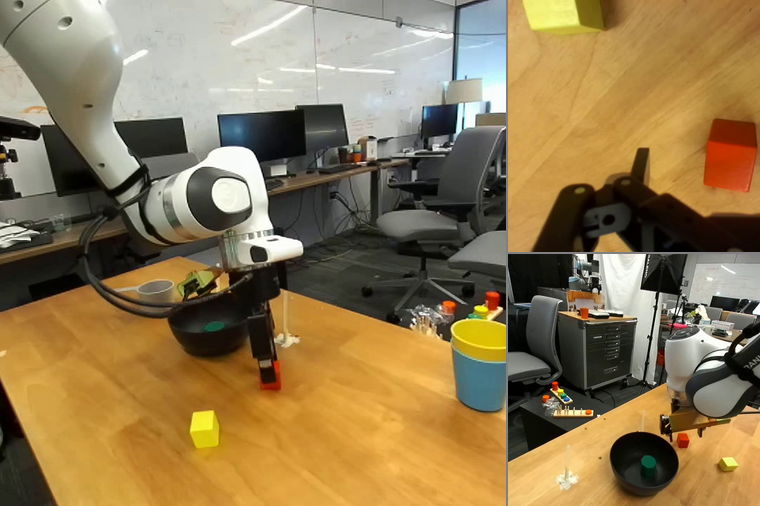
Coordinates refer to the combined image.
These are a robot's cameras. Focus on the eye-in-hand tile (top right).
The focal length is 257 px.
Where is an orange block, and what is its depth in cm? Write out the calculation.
Location: (729, 166)
Edge pixels: (725, 189), (735, 120)
Size in pixels = √((735 - 725)² + (189 - 120)²) = 70 px
Actual size ≈ 4.4 cm
Depth = focal length · actual size / size in pixels = 257 · 4.4 / 70 = 16.2 cm
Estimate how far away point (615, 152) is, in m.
0.21
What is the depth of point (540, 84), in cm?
20.2
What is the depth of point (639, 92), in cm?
18.2
